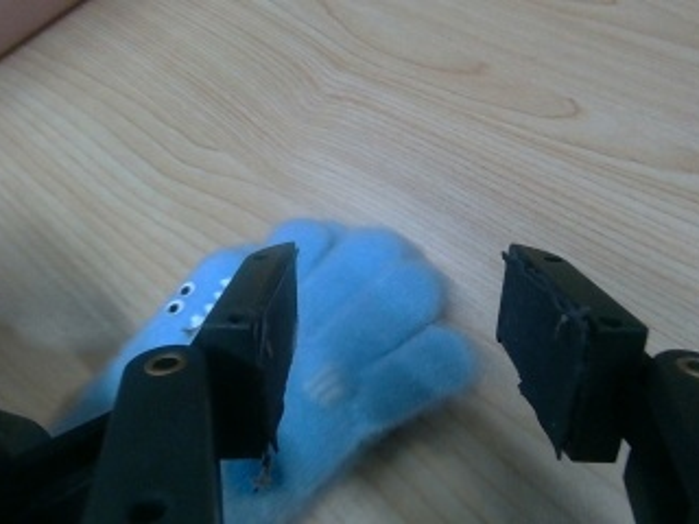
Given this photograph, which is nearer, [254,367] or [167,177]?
[254,367]

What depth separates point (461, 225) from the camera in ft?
0.532

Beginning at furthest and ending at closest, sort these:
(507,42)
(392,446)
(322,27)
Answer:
1. (322,27)
2. (507,42)
3. (392,446)

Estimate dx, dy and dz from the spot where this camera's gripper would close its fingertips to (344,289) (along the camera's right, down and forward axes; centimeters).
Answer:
(-1.1, 0.0, 3.4)

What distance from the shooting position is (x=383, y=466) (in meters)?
0.131

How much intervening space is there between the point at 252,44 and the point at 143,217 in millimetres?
100

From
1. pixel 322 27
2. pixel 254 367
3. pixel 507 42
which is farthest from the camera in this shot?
pixel 322 27

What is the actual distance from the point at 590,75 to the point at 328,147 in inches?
4.19

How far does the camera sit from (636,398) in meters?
0.070

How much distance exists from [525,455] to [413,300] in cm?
5.1

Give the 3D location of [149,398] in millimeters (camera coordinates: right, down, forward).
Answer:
(-27, 18, 63)

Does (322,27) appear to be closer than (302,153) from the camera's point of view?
No

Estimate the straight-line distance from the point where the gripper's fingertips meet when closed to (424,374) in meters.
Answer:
0.031

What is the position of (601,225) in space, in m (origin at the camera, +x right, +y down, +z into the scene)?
(0.083, -0.012, 0.154)

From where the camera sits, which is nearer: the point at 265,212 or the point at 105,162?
the point at 265,212

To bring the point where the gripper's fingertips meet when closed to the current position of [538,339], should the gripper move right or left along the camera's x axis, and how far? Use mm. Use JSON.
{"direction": "right", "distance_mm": 25}

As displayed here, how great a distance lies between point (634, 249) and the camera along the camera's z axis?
149 millimetres

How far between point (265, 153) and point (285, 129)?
0.55 inches

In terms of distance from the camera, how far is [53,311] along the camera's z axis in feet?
0.564

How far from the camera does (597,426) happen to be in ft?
0.244

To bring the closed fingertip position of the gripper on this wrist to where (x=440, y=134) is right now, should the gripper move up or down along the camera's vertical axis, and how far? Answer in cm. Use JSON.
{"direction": "up", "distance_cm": 5.8}

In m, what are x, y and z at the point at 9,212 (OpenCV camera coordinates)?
(-0.142, -0.021, 0.197)

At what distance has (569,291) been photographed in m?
0.080

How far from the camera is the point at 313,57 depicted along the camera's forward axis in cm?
21.3

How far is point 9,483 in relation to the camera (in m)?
0.056

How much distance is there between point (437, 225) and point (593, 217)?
5.1 cm

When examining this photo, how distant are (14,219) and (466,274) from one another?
183 mm
